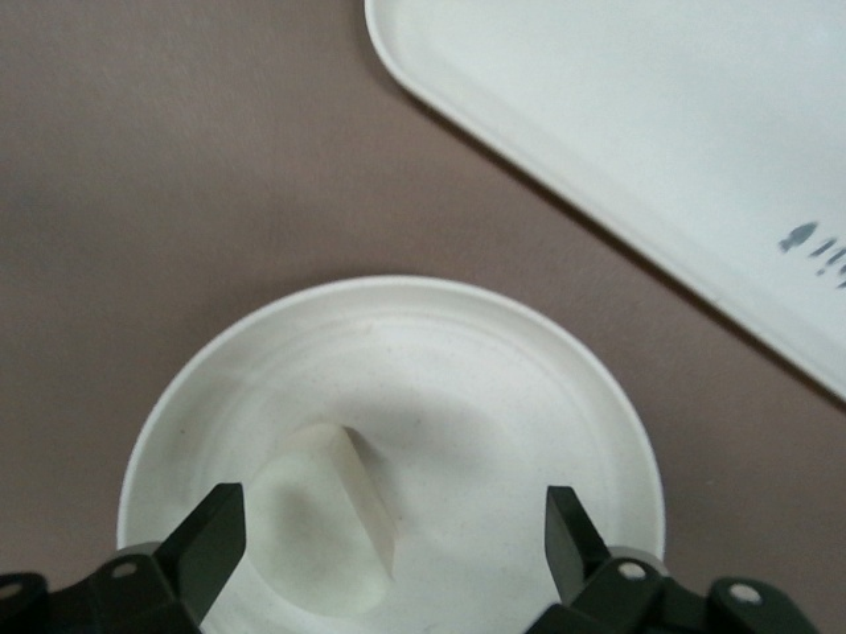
The lateral and vertical move bringing the gripper in line with the bun at column 331, row 521 is 2.1 centimeters left and 0.2 centimeters down.
